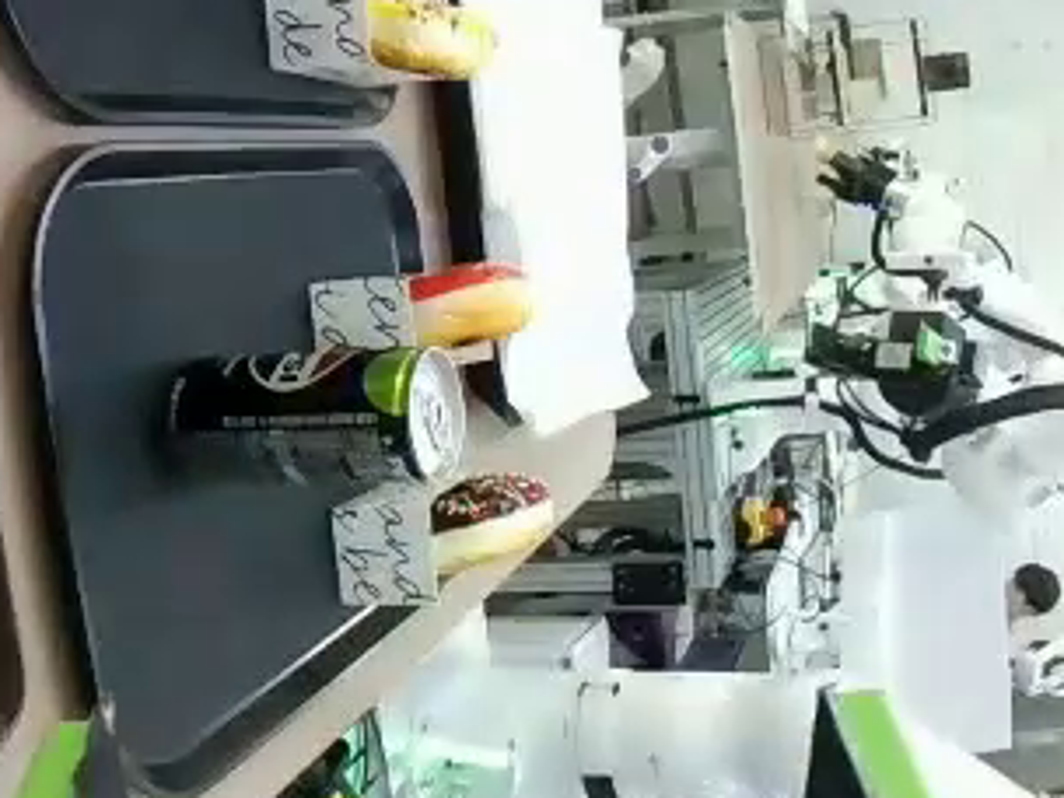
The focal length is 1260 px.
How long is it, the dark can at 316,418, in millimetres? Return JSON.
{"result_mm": 120}
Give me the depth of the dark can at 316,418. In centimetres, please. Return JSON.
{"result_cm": 47.0}
